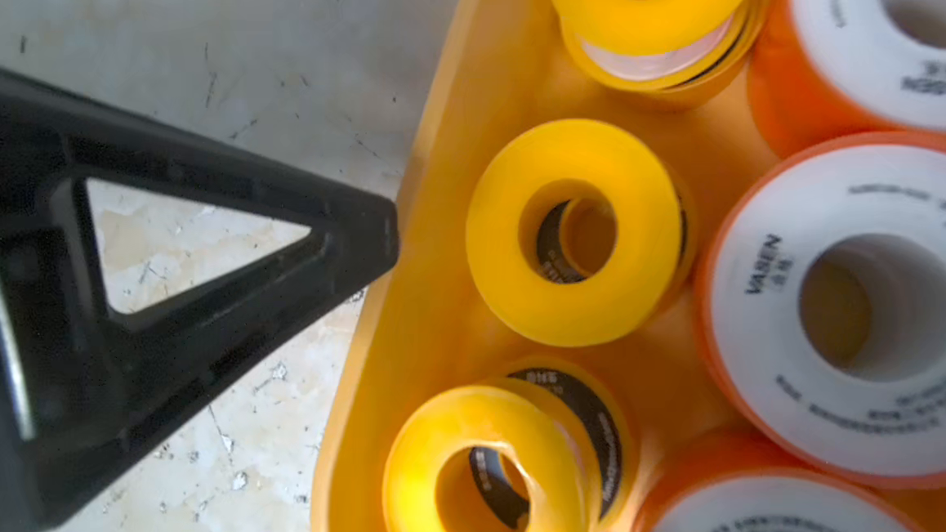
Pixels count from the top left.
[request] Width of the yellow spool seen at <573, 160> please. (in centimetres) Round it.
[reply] 5
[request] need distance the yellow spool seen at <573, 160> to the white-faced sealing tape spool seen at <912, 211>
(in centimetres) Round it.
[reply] 7
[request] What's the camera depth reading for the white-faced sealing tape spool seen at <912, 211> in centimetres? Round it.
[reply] 12
